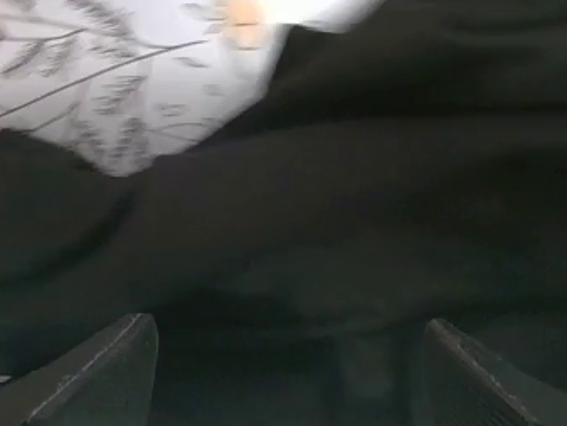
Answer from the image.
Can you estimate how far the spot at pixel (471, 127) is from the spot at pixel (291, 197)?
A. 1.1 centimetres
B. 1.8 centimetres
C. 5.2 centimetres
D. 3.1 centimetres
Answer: C
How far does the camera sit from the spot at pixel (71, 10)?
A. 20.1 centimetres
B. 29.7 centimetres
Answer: A
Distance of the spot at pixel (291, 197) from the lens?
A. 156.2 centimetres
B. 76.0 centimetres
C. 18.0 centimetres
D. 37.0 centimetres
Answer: C
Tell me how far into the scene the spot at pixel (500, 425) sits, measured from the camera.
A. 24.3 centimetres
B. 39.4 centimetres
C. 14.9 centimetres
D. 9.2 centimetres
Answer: D
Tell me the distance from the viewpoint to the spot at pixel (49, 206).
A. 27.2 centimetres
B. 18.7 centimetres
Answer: B
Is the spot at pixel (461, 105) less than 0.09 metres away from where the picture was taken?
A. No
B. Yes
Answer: A
